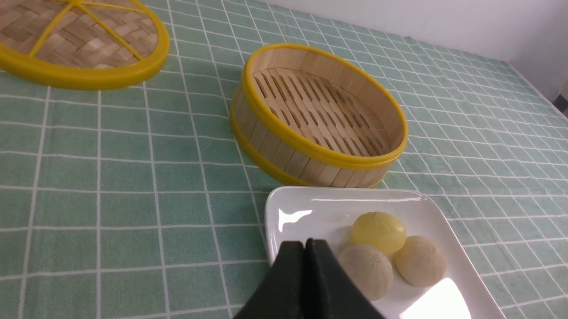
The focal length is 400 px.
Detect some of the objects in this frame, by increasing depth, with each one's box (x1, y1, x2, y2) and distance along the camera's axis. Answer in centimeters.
- beige round food item: [338, 244, 393, 301]; 36.4 cm
- beige round food item: [393, 236, 446, 287]; 40.0 cm
- yellow round food item: [351, 212, 406, 255]; 40.0 cm
- white tray: [265, 187, 505, 319]; 41.3 cm
- yellow woven bamboo lid: [0, 0, 169, 89]; 43.4 cm
- round bamboo basket: [230, 44, 408, 187]; 51.5 cm

